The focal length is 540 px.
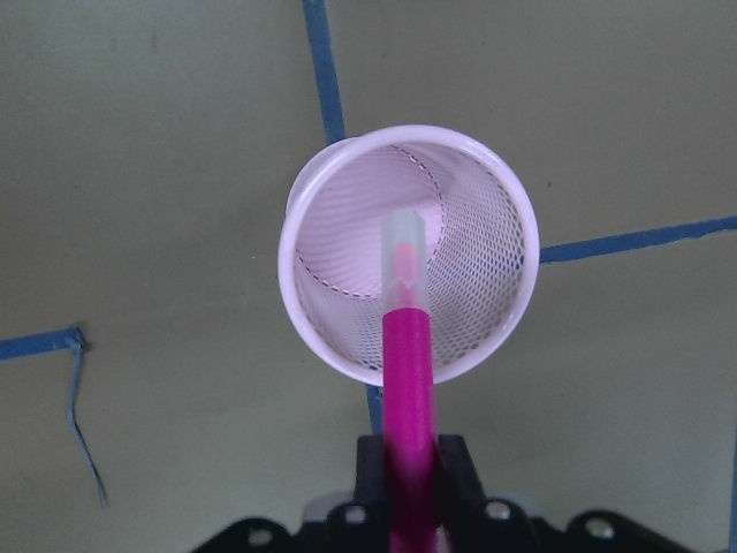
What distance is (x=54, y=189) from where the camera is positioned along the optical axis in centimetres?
24.3

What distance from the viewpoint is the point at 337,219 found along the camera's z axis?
10.40 inches

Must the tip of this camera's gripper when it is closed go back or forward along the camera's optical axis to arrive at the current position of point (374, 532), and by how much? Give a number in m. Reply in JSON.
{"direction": "back", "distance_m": 0.052}

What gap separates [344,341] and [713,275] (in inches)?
9.45

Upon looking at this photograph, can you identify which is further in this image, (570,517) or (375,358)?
(570,517)

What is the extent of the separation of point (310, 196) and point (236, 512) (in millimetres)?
216

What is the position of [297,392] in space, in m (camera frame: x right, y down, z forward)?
(-0.040, 0.063, 0.290)

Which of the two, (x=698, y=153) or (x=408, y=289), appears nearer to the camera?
(x=408, y=289)

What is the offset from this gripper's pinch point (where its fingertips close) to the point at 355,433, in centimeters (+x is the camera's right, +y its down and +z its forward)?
(-2.1, 3.1, 14.3)

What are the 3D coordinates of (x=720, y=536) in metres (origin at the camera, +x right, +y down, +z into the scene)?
(0.246, 0.183, 0.374)

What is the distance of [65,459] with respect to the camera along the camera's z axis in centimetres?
27.8

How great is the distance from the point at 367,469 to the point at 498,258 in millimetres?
102

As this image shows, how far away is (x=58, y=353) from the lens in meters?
0.26

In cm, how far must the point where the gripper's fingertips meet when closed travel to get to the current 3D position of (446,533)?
2.7

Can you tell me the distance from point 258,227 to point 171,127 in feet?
0.20

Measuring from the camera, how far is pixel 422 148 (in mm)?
187

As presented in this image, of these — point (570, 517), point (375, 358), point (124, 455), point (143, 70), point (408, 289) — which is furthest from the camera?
point (570, 517)

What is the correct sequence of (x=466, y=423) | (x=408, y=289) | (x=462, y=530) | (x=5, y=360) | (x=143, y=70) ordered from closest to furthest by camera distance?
1. (x=462, y=530)
2. (x=408, y=289)
3. (x=143, y=70)
4. (x=5, y=360)
5. (x=466, y=423)

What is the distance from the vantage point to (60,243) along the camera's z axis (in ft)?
0.82

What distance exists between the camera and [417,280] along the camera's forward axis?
0.18 metres

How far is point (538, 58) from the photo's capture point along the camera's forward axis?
0.27 metres

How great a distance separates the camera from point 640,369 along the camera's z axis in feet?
1.06

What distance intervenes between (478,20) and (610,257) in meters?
0.15

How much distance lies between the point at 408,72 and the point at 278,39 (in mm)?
62

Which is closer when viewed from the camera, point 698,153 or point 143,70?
point 143,70

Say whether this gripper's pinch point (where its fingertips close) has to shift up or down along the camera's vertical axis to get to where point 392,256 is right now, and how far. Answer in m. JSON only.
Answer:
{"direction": "up", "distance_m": 0.065}

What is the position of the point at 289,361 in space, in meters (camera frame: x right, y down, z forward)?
(-0.043, 0.045, 0.284)
